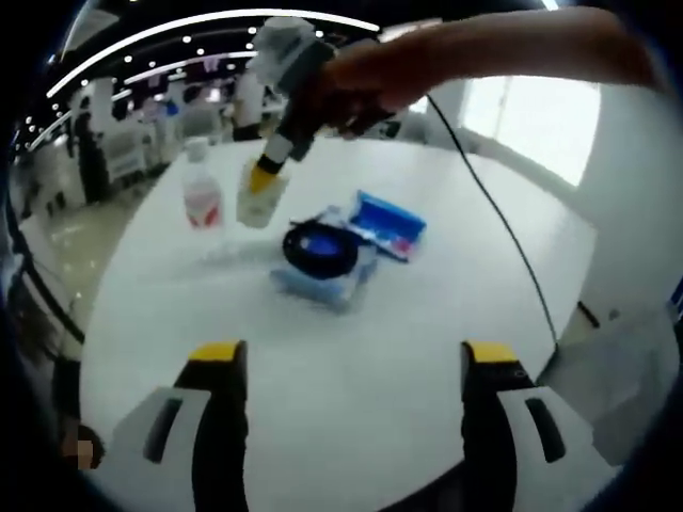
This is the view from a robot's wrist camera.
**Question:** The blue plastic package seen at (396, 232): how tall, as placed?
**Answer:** I'd say 2.2 inches.

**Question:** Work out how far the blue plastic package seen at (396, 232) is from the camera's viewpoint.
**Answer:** Approximately 14.7 inches.

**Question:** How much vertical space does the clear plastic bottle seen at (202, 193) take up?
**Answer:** Its top is 6.6 inches up.

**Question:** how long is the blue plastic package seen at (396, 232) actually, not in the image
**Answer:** That's around 4.7 inches.

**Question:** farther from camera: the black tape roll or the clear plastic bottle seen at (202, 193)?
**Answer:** The black tape roll, it's more distant.

